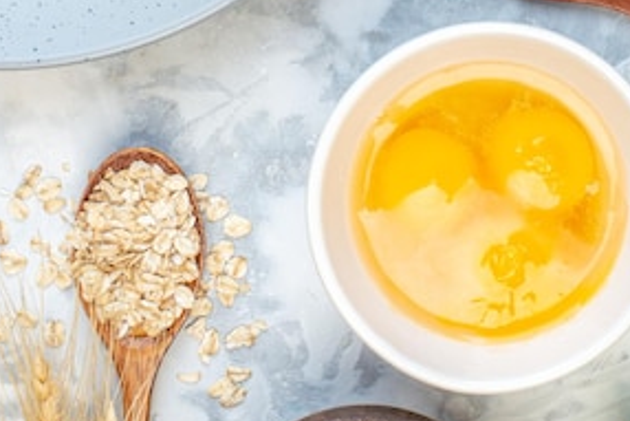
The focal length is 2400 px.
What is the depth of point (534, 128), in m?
0.782
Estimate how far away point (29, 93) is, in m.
0.823
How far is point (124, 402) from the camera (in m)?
0.810
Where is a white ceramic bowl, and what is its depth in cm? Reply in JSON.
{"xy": [472, 349], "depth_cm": 78.3}
